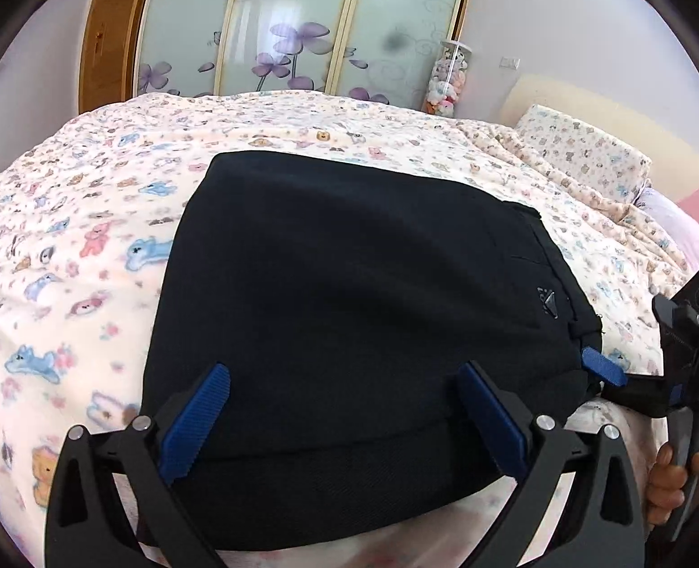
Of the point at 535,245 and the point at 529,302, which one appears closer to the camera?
the point at 529,302

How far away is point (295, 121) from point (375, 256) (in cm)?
62.4

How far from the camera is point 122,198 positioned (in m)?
0.208

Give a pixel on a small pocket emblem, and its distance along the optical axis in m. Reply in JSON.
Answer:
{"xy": [548, 303], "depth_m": 0.152}

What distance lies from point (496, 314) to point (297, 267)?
0.361 ft

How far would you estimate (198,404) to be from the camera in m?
0.070

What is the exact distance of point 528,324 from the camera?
13.8 centimetres

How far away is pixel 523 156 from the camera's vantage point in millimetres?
793

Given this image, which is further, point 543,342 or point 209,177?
point 209,177

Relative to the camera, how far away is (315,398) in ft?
0.319

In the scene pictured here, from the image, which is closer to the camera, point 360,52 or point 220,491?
point 220,491

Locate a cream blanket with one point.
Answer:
(75,229)

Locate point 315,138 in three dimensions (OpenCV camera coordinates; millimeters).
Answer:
(-57, -250, 425)

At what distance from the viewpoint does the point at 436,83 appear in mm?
1542

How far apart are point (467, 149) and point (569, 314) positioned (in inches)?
29.98

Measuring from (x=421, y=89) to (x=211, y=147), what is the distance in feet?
6.934

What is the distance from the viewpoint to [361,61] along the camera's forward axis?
155.1 cm

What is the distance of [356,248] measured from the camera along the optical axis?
0.480 feet

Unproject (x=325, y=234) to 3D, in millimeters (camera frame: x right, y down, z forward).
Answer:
(-13, -27, 147)
